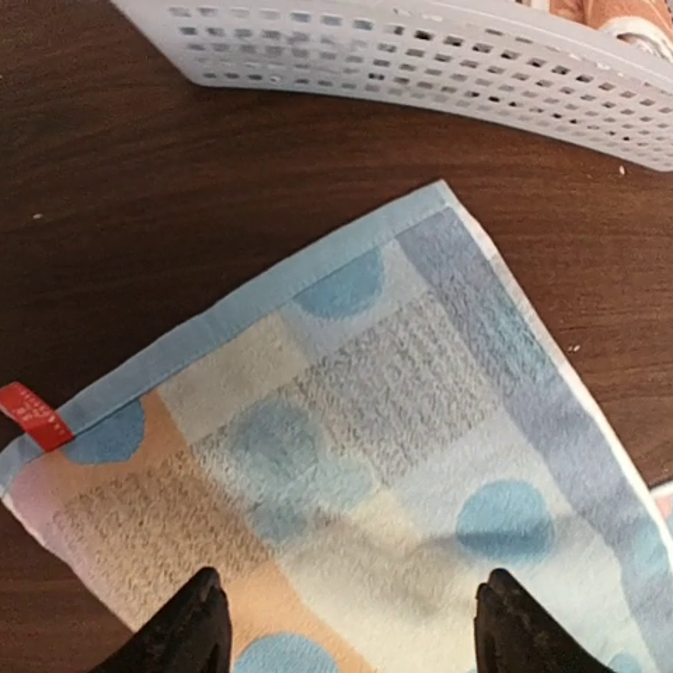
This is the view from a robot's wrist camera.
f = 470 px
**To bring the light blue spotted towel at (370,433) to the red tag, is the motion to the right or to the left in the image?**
left

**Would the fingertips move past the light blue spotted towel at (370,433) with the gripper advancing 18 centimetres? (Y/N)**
Y

